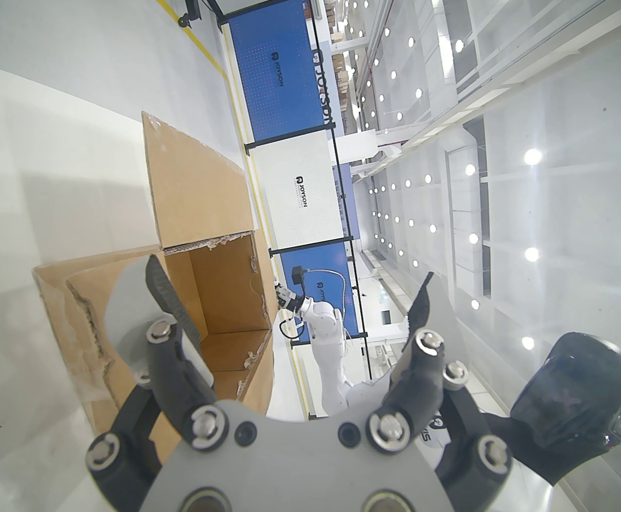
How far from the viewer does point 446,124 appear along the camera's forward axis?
15.412 feet

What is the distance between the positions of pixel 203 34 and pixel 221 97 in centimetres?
57.9

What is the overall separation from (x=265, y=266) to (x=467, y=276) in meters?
5.922

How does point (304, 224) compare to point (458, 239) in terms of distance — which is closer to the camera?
point (304, 224)

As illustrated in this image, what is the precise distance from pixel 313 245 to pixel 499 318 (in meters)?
4.135

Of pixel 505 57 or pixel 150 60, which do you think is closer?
pixel 150 60

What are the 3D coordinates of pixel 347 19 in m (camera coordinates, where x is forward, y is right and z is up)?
(6.441, 1.019, 6.453)

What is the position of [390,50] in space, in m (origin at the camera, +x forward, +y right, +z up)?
(6.039, 2.032, 5.179)

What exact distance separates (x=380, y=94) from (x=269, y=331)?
8.233 metres

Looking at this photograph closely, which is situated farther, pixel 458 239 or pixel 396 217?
pixel 396 217

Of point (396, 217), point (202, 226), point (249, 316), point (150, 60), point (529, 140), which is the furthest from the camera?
point (396, 217)

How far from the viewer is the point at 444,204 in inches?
217.20

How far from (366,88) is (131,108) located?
25.523 ft

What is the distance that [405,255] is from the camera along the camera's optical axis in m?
7.472

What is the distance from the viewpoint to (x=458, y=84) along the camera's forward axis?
4373mm

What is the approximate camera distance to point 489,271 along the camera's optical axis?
4866 millimetres

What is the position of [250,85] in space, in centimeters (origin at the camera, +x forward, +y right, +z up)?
(284.9, -71.7, 203.5)

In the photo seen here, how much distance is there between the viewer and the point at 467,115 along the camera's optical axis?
4442mm

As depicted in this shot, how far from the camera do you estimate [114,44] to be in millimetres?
1148

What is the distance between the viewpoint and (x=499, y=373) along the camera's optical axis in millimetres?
4578

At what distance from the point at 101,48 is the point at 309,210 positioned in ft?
7.521

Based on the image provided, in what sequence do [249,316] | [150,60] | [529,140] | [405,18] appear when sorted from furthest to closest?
[405,18] > [529,140] > [150,60] > [249,316]

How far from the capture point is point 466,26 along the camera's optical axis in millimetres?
3902
